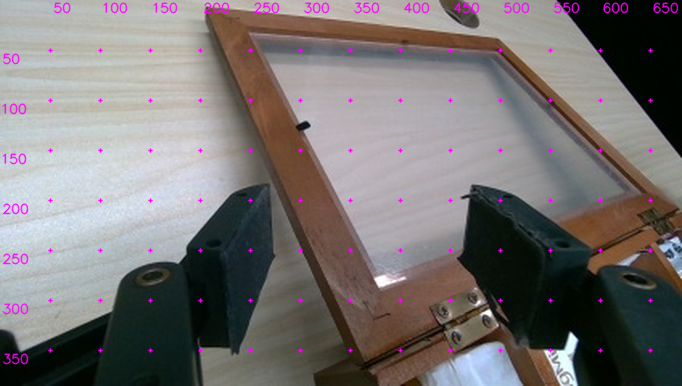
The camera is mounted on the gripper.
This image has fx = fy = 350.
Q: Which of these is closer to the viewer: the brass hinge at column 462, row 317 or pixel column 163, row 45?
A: The brass hinge at column 462, row 317
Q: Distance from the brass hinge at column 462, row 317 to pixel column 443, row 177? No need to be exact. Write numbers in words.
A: Eleven centimetres
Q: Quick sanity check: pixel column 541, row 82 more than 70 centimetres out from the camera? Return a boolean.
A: False
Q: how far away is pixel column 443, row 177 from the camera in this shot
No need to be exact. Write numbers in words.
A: Twenty-two centimetres
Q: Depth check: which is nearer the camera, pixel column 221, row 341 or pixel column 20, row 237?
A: Pixel column 221, row 341
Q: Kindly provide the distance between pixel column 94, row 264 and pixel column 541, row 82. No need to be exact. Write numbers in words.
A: Thirty-two centimetres
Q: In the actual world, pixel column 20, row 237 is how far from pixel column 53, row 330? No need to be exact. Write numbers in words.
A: Four centimetres
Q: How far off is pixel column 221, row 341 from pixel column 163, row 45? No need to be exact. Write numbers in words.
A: Seventeen centimetres
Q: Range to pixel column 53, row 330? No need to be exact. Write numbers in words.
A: Eleven centimetres
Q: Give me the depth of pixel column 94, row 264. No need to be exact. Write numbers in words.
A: Thirteen centimetres
